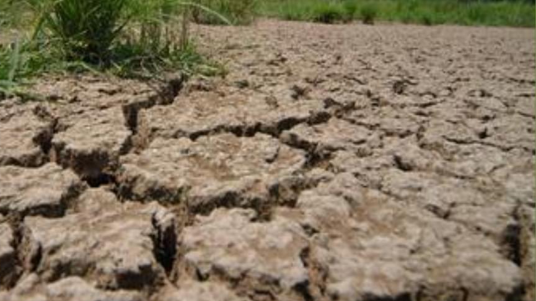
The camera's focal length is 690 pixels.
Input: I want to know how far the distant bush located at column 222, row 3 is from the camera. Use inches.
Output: Looks like 184.9 in.
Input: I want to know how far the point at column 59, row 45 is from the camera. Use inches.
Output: Looks like 104.2 in.
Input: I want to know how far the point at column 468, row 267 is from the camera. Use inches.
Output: Looks like 66.2 in.
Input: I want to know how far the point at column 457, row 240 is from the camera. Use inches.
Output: Looks like 69.1 in.
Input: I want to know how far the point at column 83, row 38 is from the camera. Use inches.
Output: Looks like 103.9 in.
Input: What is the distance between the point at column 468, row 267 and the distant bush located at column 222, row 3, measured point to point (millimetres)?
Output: The distance is about 3196 mm.
